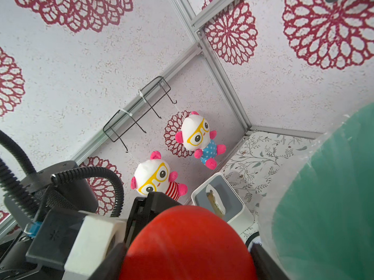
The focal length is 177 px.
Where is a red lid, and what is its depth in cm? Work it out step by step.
Pixel: (187, 261)
Edges: (124, 260), (252, 260)
Size in pixels = 252 - 124 = 128 px
Actual size ≈ 5.7 cm
Depth = focal length · actual size / size in pixels = 177 · 5.7 / 128 = 7.9 cm
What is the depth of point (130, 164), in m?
0.619
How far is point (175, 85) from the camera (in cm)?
62.7
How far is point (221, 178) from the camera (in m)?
0.567
